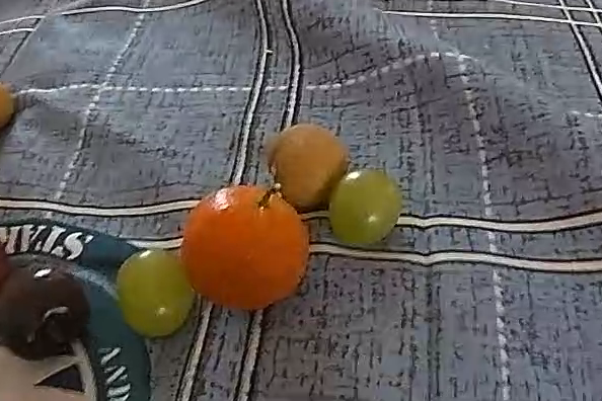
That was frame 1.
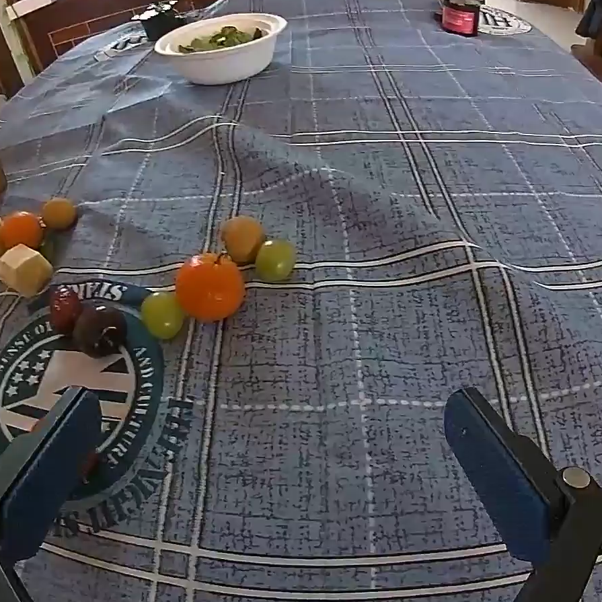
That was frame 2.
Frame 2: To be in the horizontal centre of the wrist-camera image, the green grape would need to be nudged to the right.
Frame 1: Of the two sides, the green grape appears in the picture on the left.
